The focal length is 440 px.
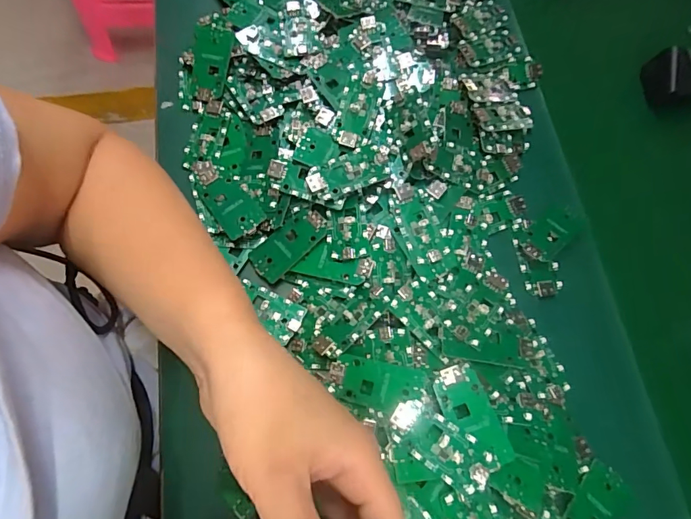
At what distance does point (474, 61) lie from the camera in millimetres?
391

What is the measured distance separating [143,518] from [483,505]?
0.699ft

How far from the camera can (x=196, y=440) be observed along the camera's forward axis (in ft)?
0.978

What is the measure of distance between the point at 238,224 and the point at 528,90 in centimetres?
29.0

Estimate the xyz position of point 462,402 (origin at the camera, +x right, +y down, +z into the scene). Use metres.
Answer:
(0.074, 0.091, 0.279)

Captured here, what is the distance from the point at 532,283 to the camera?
1.126 feet

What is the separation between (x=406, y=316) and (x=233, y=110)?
229mm

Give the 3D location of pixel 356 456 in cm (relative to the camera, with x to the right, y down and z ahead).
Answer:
(0.5, 8.2, 18.3)

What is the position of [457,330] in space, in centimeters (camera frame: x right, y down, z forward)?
(7.5, 4.8, 29.5)

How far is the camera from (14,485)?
0.152 meters

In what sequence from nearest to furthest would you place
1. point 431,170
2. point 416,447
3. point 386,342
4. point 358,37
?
point 416,447, point 386,342, point 431,170, point 358,37

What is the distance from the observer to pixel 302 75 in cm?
36.4

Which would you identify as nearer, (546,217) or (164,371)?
(164,371)

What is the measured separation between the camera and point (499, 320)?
30.8cm

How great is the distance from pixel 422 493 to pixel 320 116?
0.279 m

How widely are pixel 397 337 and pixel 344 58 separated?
236 mm

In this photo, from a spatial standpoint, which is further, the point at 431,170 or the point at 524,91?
the point at 524,91

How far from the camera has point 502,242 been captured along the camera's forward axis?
0.356 metres

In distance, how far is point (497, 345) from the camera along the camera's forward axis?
0.978 ft

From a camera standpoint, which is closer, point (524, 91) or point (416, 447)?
point (416, 447)

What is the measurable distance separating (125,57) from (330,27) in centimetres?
123.7

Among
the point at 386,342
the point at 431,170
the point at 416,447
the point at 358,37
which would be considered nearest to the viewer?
the point at 416,447

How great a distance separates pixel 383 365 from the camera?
29.3cm
